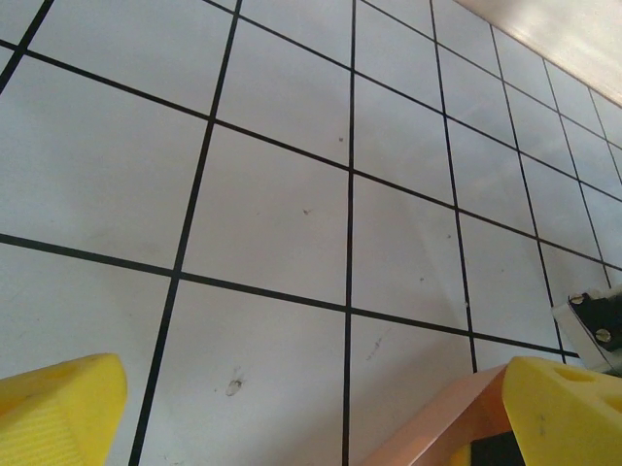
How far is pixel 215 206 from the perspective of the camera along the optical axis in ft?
0.699

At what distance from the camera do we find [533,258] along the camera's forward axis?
1.089ft

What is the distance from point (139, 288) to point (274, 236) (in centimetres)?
7.8

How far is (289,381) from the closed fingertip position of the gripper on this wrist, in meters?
0.110

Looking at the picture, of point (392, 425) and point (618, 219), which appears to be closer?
point (392, 425)

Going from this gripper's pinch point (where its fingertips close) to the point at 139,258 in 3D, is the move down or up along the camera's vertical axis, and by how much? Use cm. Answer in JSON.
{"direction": "up", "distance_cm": 2.3}

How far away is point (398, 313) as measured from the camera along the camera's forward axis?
9.58 inches

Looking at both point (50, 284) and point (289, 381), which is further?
point (289, 381)

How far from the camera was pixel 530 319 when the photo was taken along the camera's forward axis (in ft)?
0.984

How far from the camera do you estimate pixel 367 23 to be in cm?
35.1

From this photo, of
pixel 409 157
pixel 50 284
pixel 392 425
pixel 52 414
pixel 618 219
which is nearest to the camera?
pixel 52 414

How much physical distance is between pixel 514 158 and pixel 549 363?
0.350 metres

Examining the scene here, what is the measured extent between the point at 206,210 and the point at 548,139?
406 mm

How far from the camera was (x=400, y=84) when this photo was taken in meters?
0.338

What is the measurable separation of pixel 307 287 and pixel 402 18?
12.22 inches

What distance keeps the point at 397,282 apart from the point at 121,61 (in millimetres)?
214

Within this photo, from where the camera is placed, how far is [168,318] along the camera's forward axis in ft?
0.592

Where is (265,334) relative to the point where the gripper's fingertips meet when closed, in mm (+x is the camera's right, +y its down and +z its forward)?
(-24, 17, 105)

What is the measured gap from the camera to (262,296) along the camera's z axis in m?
0.206

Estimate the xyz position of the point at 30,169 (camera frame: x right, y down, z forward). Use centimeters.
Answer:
(-13.0, -3.1, 17.7)

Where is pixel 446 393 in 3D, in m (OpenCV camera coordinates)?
(0.082, 0.094, 0.227)

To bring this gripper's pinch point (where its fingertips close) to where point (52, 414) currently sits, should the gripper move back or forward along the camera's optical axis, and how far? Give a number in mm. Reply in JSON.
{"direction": "back", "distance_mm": 24}

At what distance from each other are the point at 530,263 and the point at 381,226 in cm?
15.6

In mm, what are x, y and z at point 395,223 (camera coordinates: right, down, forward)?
(61, -8, 272)

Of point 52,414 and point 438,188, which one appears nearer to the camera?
point 52,414

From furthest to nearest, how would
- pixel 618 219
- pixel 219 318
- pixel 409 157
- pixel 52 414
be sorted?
pixel 618 219 > pixel 409 157 > pixel 219 318 > pixel 52 414

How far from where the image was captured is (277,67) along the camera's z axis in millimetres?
276
